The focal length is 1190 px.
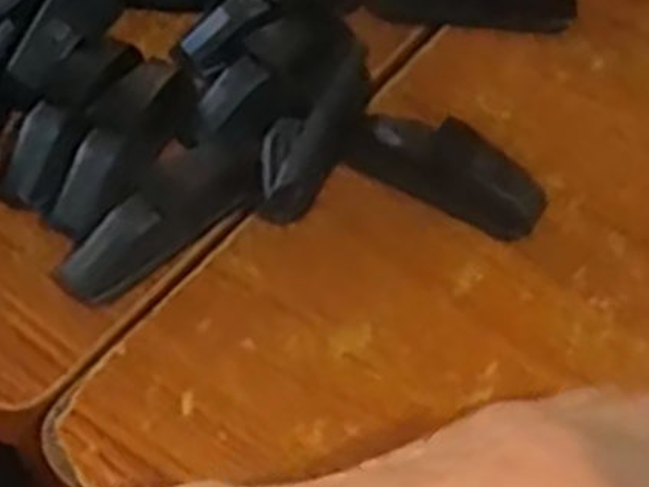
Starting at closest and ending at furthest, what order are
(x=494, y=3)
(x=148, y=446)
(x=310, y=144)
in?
(x=148, y=446)
(x=310, y=144)
(x=494, y=3)

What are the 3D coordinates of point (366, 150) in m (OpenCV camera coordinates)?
(0.014, -0.031, 0.395)

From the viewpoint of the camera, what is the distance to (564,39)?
17.67 inches

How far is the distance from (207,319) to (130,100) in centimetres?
8.2

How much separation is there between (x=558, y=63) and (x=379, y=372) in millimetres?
147

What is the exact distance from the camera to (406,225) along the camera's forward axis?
403 millimetres

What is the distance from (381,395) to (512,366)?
0.141ft

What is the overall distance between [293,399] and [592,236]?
118 millimetres

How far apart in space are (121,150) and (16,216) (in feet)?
0.141

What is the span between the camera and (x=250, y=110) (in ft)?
1.340

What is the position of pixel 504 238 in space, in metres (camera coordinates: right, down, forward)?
(0.060, -0.002, 0.397)

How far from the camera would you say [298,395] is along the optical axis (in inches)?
14.37

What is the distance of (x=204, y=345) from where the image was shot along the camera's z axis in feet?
1.227

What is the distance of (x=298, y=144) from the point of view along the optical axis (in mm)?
392

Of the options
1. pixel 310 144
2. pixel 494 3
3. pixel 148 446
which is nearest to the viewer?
pixel 148 446

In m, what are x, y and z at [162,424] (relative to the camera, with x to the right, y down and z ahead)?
(-0.048, 0.054, 0.358)

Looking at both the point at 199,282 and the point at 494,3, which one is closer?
the point at 199,282

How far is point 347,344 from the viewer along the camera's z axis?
375 mm

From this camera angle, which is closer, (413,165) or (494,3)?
(413,165)

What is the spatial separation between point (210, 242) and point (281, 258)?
0.079ft

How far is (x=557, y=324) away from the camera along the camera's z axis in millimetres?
381

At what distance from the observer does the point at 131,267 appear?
38.1cm
